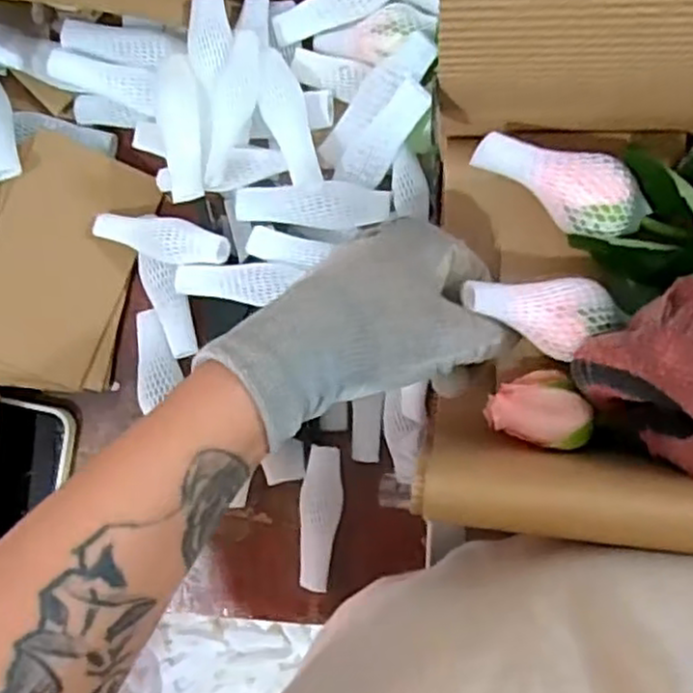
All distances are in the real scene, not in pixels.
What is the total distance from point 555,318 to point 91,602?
8.24 inches

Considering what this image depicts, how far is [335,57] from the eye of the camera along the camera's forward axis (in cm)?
43.5

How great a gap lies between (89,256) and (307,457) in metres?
0.183

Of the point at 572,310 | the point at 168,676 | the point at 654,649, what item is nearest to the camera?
the point at 654,649

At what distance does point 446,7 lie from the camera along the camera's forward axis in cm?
25.1

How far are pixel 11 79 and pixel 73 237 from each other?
0.341 feet

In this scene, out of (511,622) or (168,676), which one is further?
(168,676)

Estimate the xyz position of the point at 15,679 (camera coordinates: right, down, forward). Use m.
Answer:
(-0.109, 0.110, 0.244)

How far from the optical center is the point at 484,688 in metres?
0.213

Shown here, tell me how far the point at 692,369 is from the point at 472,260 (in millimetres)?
109

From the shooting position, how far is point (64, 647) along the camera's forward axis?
0.824 ft

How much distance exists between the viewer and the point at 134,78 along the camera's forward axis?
426 millimetres

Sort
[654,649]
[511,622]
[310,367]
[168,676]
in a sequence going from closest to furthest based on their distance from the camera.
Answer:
[654,649] < [511,622] < [310,367] < [168,676]

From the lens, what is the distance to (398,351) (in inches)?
11.50

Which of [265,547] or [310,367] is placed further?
[265,547]

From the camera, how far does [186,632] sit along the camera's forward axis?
3.870 feet

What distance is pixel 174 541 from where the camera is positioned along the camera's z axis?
27.5 cm

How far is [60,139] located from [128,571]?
29.0 cm

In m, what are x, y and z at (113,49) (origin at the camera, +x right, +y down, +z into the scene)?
(-0.137, -0.175, 0.434)

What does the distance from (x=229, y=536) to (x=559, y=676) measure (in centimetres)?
27.9

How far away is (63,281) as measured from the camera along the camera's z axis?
17.81 inches

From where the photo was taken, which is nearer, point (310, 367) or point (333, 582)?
point (310, 367)

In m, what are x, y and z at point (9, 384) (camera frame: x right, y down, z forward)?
(-0.205, 0.023, 0.449)
